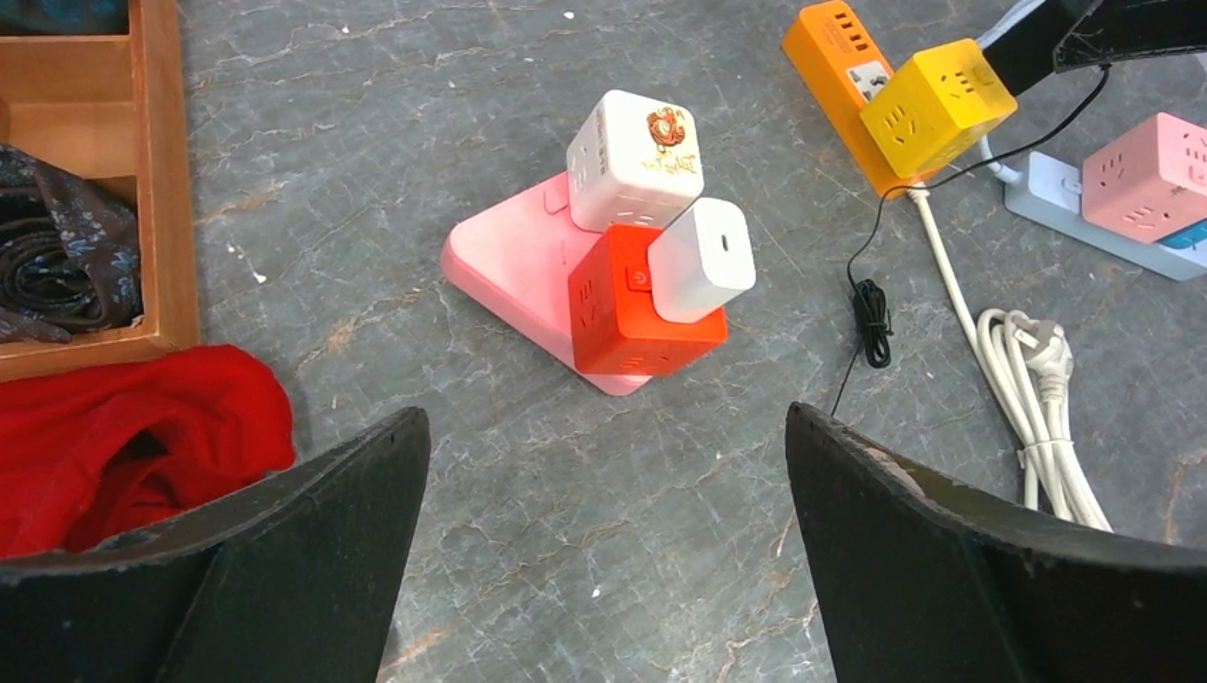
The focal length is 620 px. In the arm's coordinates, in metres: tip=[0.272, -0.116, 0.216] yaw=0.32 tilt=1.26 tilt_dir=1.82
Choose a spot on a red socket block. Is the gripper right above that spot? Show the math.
Red socket block: pixel (626, 342)
Where the gripper would land: (534, 512)
Error right in the picture ≈ 0.032 m
Error up in the picture ≈ 0.066 m
Picture right, in the arm's axes = (cos(yaw), sin(yaw)) = (cos(0.32), sin(0.32)) = (0.949, 0.315)
Picture up, in the arm's axes = (-sin(yaw), cos(yaw)) = (-0.315, 0.949)
Move = error right × picture right + error up × picture up = 0.032 × (0.949, 0.315) + 0.066 × (-0.315, 0.949) = (0.010, 0.073) m
Target = tip + move = (0.272, -0.116) + (0.010, 0.073) = (0.282, -0.043) m
Length of the move = √(0.010² + 0.073²) = 0.074 m
Lined up (within 0.02 m)? 0.074 ≥ 0.02, so no
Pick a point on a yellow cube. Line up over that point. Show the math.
Yellow cube: pixel (944, 100)
Where the gripper would land: (534, 512)
Error right in the picture ≈ 0.238 m
Error up in the picture ≈ 0.240 m
Picture right, in the arm's axes = (cos(yaw), sin(yaw)) = (cos(0.32), sin(0.32)) = (0.949, 0.315)
Picture up, in the arm's axes = (-sin(yaw), cos(yaw)) = (-0.315, 0.949)
Move = error right × picture right + error up × picture up = 0.238 × (0.949, 0.315) + 0.240 × (-0.315, 0.949) = (0.150, 0.303) m
Target = tip + move = (0.272, -0.116) + (0.150, 0.303) = (0.422, 0.187) m
Length of the move = √(0.150² + 0.303²) = 0.338 m
Lined up before moving (within 0.02 m)? 0.338 ≥ 0.02, so no
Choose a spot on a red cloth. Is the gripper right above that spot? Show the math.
Red cloth: pixel (232, 447)
Where the gripper would land: (534, 512)
Error right in the picture ≈ -0.141 m
Error up in the picture ≈ 0.022 m
Picture right, in the arm's axes = (cos(yaw), sin(yaw)) = (cos(0.32), sin(0.32)) = (0.949, 0.315)
Picture up, in the arm's axes = (-sin(yaw), cos(yaw)) = (-0.315, 0.949)
Move = error right × picture right + error up × picture up = -0.141 × (0.949, 0.315) + 0.022 × (-0.315, 0.949) = (-0.141, -0.024) m
Target = tip + move = (0.272, -0.116) + (-0.141, -0.024) = (0.131, -0.140) m
Length of the move = √((-0.141)² + (-0.024)²) = 0.143 m
Lined up (within 0.02 m)? 0.143 ≥ 0.02, so no
